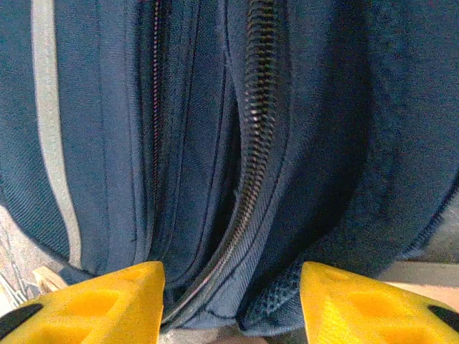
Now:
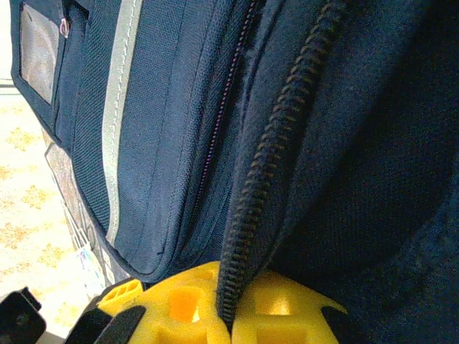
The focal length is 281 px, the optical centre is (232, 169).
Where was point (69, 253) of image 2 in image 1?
hidden
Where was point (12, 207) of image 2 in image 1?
out of view
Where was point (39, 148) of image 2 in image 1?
out of view
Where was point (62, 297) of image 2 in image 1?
out of view
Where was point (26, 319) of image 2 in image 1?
out of view
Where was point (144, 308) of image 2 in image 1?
on the gripper
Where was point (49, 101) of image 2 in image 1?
out of view
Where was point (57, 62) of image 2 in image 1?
out of view
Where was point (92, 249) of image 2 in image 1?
hidden
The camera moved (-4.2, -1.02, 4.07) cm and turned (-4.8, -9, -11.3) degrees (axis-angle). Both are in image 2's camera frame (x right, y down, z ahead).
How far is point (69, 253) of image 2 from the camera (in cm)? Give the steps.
In image 1: hidden, so can't triangulate
Depth by eye ≈ 67.7 cm
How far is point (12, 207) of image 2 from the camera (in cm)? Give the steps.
In image 1: out of view, so can't triangulate
Depth by eye ≈ 62.1 cm
